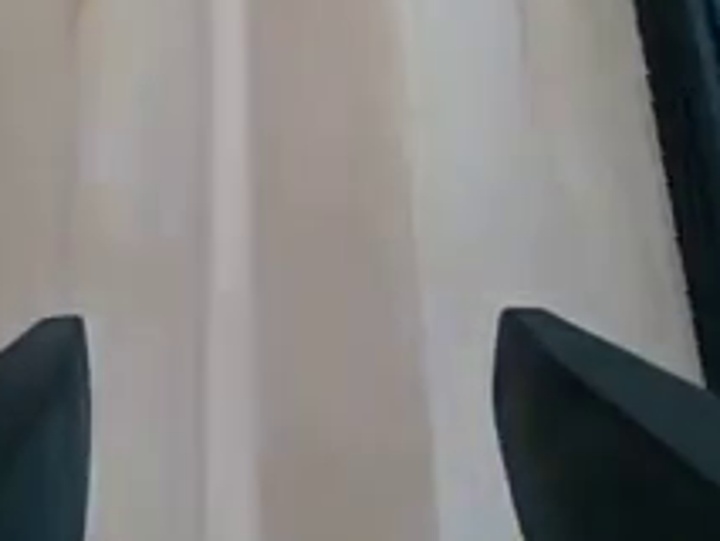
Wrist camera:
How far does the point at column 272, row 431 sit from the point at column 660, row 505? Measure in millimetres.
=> 174 millimetres
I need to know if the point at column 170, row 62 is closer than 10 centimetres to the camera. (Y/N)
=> N
